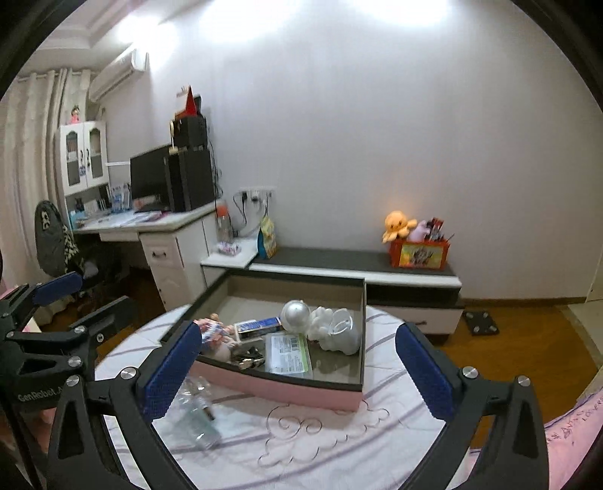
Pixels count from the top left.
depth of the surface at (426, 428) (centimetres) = 17.9
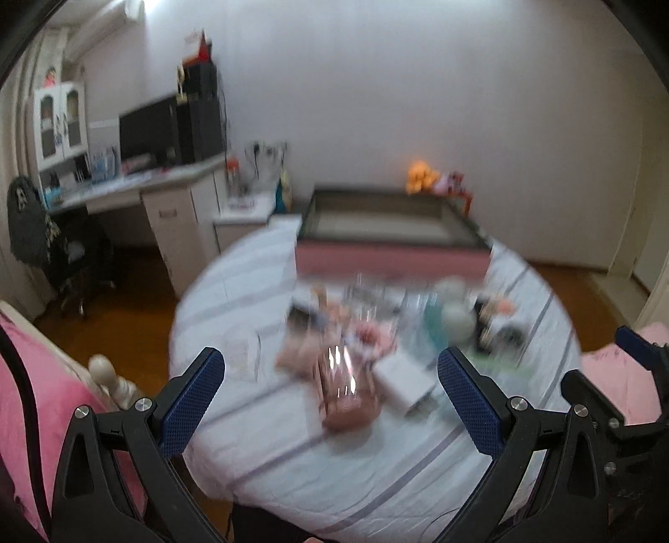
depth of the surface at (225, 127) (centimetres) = 122.6
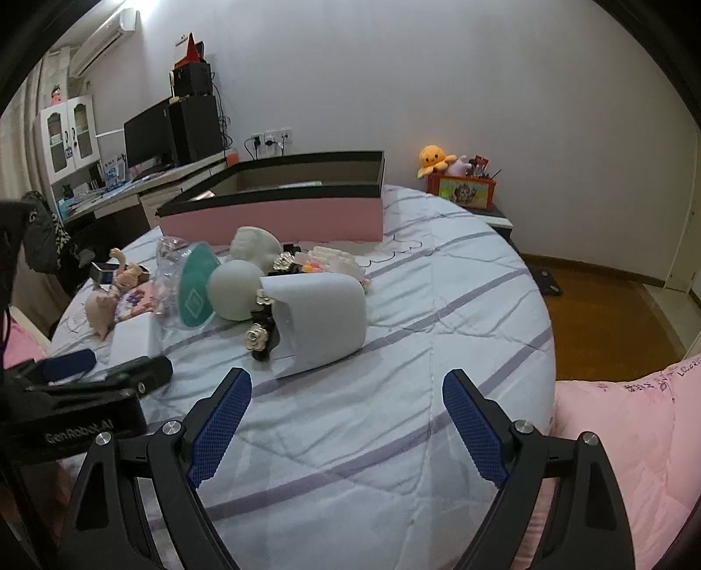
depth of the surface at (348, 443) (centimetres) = 10.6
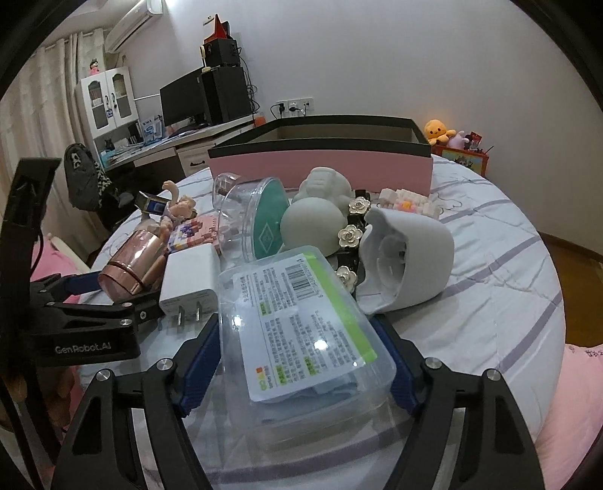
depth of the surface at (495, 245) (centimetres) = 13.6
